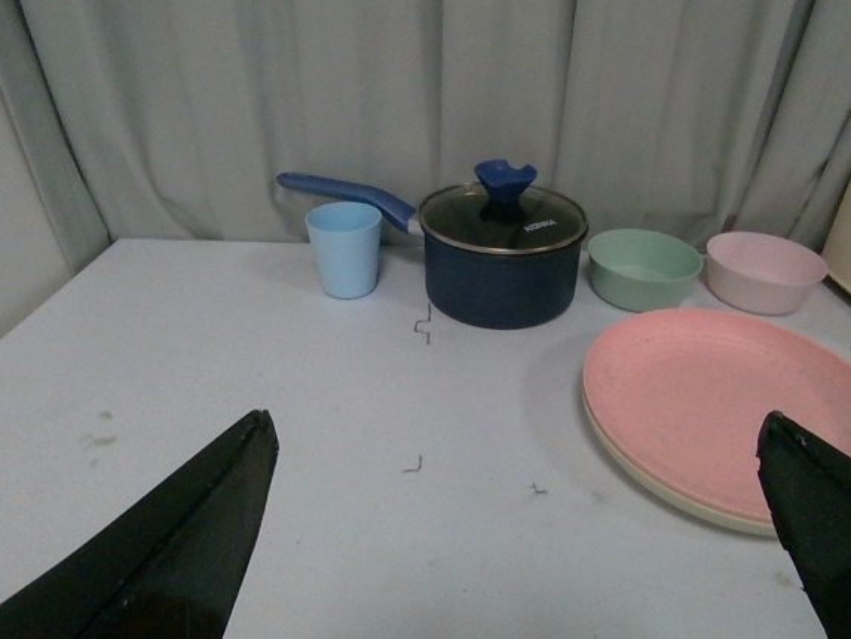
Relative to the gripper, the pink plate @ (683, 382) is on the right.
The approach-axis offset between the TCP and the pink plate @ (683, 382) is 0.317 m.
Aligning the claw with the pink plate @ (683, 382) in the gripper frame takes 0.189 m right and 0.248 m down.
